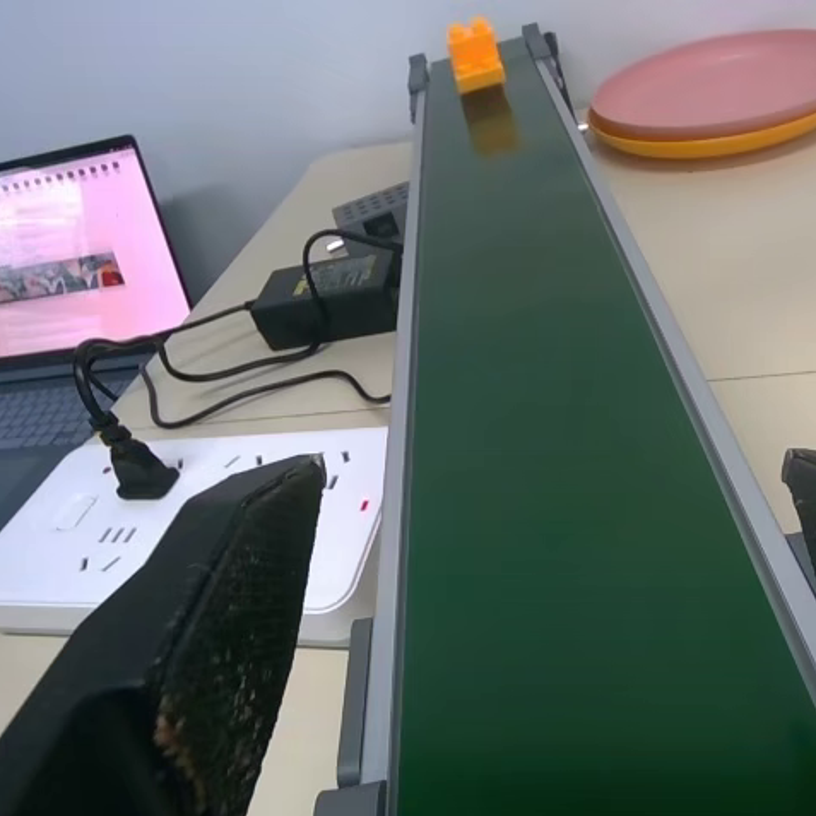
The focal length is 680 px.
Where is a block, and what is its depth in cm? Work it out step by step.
Location: (476, 52)
Edge pixels: (451, 61), (496, 50)
Apparent span = √((496 - 451)² + (61 - 50)²) = 46 px
Physical span ≈ 3.4 cm
Depth = focal length × physical span / apparent span = 680 × 3.4 / 46 = 50.3 cm
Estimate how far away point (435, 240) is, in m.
0.318
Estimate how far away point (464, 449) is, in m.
0.196
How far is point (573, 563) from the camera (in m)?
0.156
